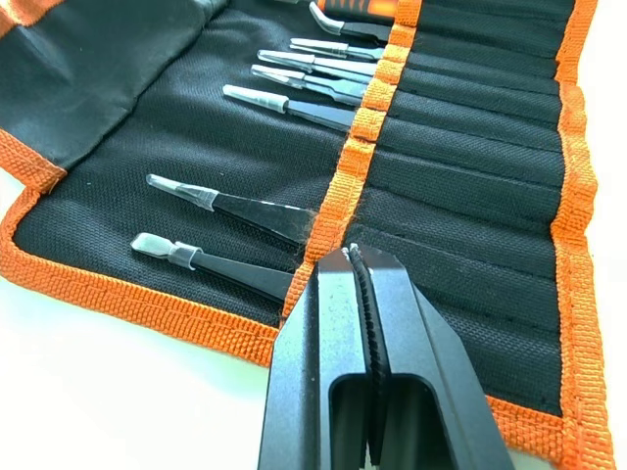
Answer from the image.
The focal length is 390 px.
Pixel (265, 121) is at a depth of 5.3in.
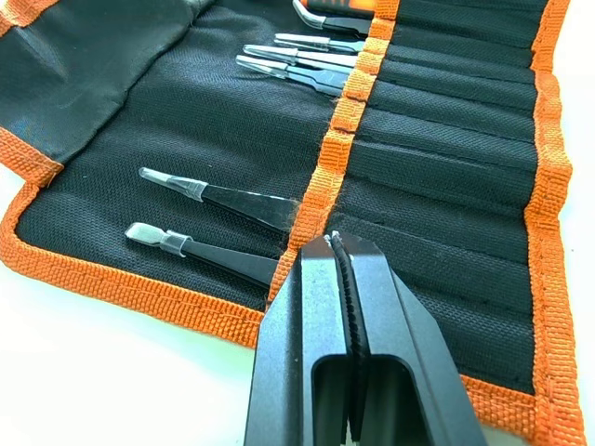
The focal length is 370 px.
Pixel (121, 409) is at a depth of 3.6in.
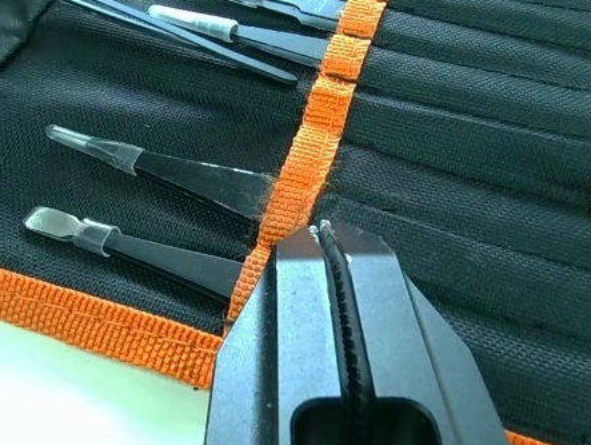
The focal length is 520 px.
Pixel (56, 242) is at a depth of 4.3in.
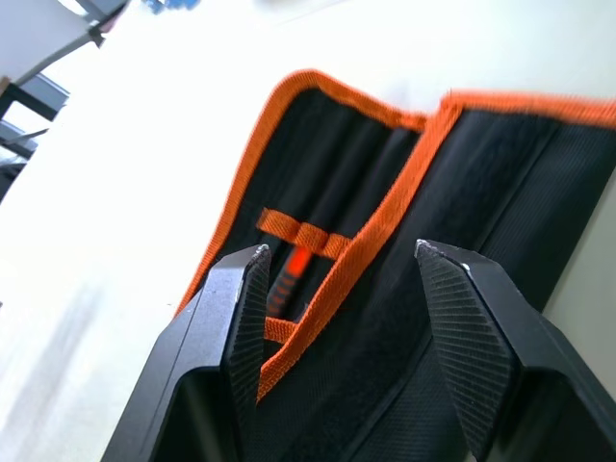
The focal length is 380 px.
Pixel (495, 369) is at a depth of 2.4in.
